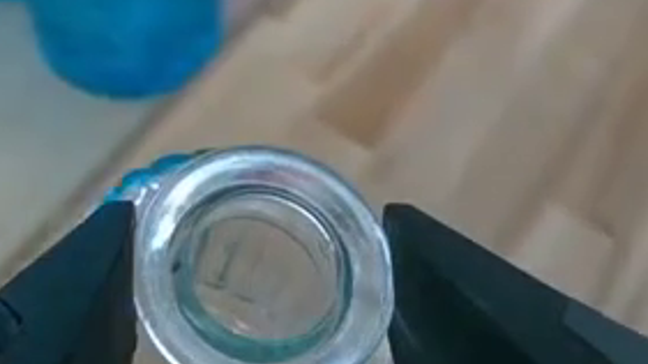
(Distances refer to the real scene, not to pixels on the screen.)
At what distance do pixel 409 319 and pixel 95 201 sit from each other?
0.15 m

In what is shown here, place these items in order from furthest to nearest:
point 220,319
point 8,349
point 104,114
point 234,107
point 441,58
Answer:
point 441,58
point 234,107
point 104,114
point 220,319
point 8,349

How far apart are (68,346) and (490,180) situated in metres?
0.37

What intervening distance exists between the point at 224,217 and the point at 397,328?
0.089 feet

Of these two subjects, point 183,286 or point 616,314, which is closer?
point 183,286

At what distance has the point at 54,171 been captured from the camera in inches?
8.60

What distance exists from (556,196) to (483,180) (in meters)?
0.04

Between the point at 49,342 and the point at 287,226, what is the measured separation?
4.5 cm

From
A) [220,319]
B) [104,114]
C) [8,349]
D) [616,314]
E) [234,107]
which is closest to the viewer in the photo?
[8,349]

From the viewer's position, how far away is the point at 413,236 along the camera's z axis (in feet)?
0.32

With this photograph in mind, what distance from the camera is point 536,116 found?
1.448 ft

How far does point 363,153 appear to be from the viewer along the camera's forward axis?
41.3 cm

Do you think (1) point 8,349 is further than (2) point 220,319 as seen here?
No

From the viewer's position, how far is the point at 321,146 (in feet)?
1.35

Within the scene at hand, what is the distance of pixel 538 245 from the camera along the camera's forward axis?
401mm

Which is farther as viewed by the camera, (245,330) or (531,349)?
(245,330)

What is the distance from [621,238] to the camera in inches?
16.10

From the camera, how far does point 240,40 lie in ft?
1.45

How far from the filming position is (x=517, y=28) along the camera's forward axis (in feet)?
1.55

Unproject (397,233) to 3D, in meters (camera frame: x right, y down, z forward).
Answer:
(0.009, 0.007, 0.101)

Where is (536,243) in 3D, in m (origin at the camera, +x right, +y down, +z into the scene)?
(0.104, 0.029, 0.401)

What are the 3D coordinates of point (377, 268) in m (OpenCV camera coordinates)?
(0.007, 0.011, 0.104)

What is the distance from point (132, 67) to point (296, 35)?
0.787ft
